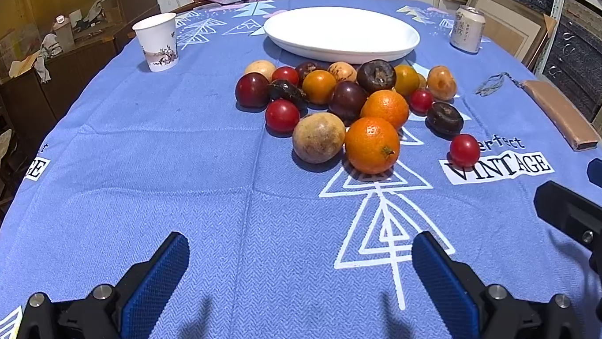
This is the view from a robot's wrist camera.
As the camera sees it, getting the empty white oval plate near 342,34 to the tan round fruit near 318,138 takes a move of 6.1 cm left, 20.5 cm down and 23.3 cm back.
from the camera's view, the tan round fruit near 318,138 is, relative to the paper cup near 155,42, on the right.
the depth move for the paper cup near 155,42 to reach the tan round fruit near 318,138, relative to the camera, is closer
